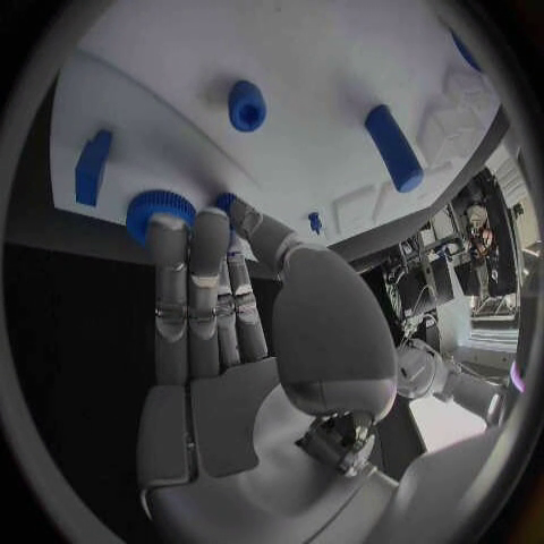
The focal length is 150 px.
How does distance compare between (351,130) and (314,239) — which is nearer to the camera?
(351,130)

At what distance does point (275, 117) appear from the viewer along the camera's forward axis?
2.51 inches

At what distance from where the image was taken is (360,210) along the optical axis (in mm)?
172

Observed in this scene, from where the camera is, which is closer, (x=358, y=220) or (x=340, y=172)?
(x=340, y=172)

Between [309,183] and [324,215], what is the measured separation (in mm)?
73

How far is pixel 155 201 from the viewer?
0.086m

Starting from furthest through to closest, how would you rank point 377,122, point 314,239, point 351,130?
1. point 314,239
2. point 351,130
3. point 377,122

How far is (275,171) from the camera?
0.101 meters

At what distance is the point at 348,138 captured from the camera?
0.255 feet

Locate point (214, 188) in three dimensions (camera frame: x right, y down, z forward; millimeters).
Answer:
(-40, -51, 106)

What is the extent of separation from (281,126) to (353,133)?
0.155 ft

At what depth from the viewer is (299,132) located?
0.074m

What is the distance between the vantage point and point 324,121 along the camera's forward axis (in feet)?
0.221

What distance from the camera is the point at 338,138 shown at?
0.257ft

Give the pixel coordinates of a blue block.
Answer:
(94, 167)

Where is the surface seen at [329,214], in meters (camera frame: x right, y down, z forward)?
(0.079, -0.058, 0.181)

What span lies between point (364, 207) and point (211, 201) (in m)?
0.179

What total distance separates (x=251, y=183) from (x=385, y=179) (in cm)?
14.0
